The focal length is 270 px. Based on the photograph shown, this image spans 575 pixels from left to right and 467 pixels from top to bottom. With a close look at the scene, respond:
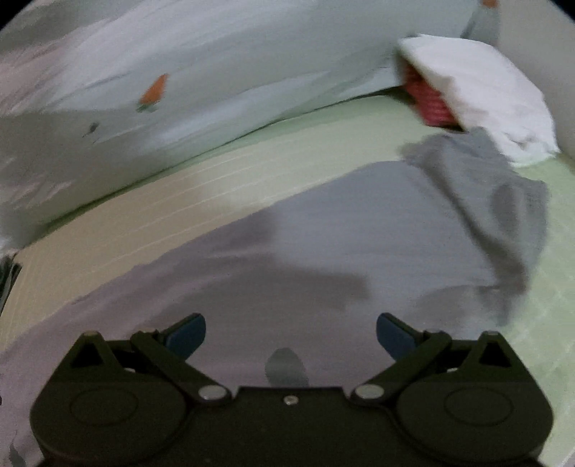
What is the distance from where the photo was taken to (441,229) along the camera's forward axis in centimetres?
23.2

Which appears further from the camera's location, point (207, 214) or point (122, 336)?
point (207, 214)

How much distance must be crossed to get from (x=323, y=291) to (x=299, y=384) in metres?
0.077

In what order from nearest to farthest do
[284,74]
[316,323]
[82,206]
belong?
[316,323] < [284,74] < [82,206]

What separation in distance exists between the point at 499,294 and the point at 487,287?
0.044ft

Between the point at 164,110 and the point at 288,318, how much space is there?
35.3cm

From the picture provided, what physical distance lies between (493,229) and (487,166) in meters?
0.100

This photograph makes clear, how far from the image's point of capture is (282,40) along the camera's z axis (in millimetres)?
313

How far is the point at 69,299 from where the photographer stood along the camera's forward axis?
267 mm

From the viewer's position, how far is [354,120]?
435 millimetres

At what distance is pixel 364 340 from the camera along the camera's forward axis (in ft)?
0.593

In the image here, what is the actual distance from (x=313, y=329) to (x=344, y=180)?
0.635 feet

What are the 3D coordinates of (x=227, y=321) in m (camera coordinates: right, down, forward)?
(-0.054, 0.059, 0.212)

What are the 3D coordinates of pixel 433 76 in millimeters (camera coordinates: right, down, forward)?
(246, -304, 348)

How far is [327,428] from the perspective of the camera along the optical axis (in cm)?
4.5

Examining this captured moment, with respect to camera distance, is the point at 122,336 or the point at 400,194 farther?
the point at 400,194

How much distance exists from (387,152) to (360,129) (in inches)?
3.46

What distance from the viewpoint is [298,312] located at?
20.7cm

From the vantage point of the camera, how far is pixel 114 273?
280mm

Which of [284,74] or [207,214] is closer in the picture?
[207,214]

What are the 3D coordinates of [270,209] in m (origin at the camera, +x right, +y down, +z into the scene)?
(-0.025, -0.045, 0.300)

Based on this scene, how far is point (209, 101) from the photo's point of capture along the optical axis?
356 millimetres

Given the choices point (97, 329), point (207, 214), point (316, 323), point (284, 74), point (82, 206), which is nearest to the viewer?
point (316, 323)
